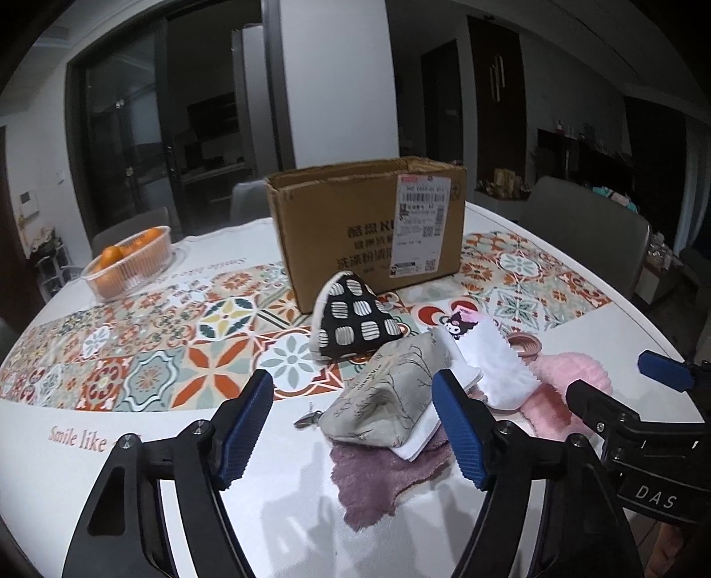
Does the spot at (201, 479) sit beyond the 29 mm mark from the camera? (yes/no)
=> Yes.
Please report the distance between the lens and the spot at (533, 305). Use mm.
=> 298 mm.
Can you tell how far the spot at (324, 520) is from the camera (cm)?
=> 13.5 cm.
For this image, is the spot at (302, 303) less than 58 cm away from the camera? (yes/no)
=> Yes.
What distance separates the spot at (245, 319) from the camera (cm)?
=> 32.7 cm.
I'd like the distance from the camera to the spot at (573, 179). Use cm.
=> 224.3 cm.
